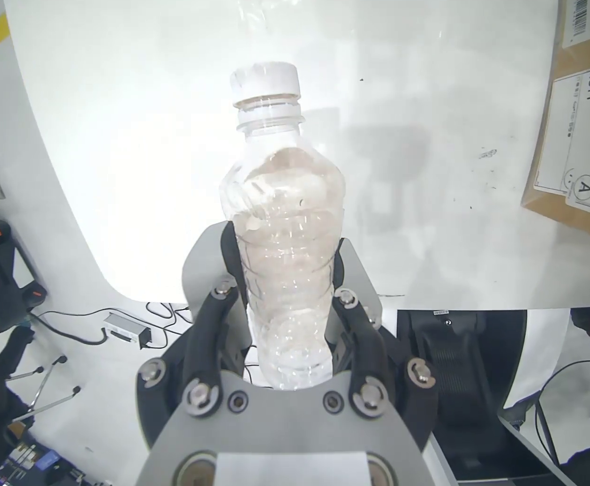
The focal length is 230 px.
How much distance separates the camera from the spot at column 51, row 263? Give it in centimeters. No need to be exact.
~118 cm

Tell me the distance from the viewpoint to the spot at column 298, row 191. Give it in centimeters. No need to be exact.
~9 cm

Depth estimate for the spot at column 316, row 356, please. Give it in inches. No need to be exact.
~5 in

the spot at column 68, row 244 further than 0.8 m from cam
yep

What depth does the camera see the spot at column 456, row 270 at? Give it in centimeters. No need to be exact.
~21 cm

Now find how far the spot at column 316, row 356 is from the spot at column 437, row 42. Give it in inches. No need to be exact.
~9 in

